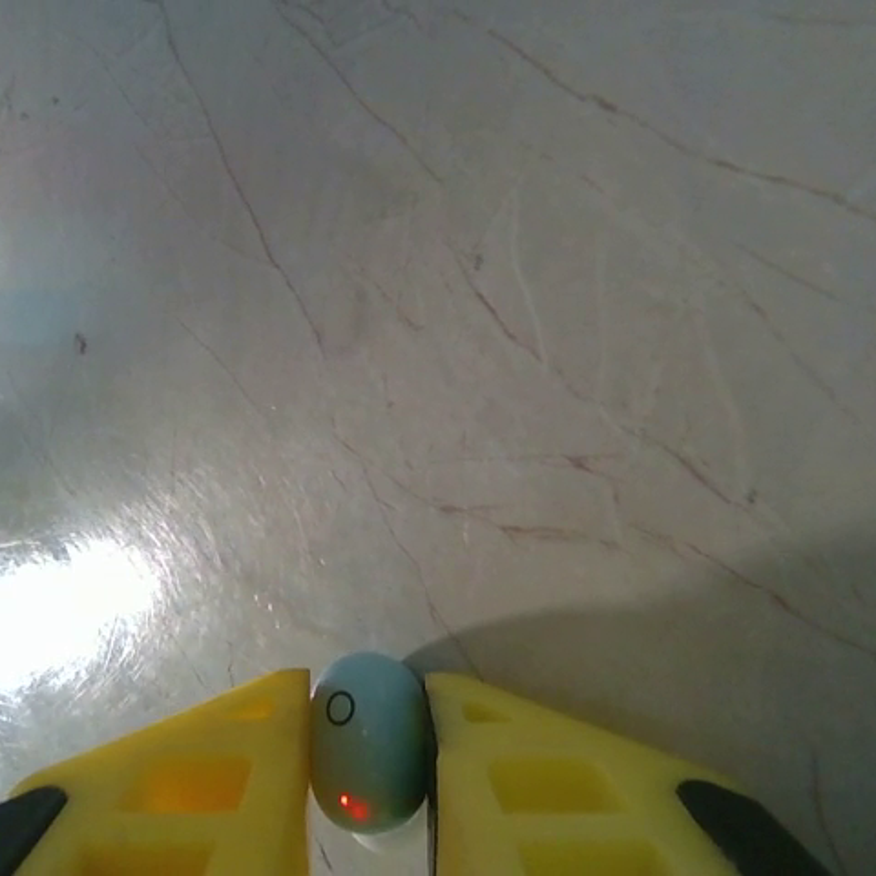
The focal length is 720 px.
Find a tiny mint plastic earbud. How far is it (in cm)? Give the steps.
Position in the image: (369, 740)
Edges: (372, 652), (372, 834)
Span in the image = 834 − 652 = 182 px
Actual span ≈ 2.1 cm
Distance = focal length × actual span / span in the image = 720 × 2.1 / 182 = 8.3 cm
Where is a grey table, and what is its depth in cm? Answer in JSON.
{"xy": [331, 274], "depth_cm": 9.5}
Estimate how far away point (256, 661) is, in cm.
11.9
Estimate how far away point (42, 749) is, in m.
0.182
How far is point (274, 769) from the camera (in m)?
0.066
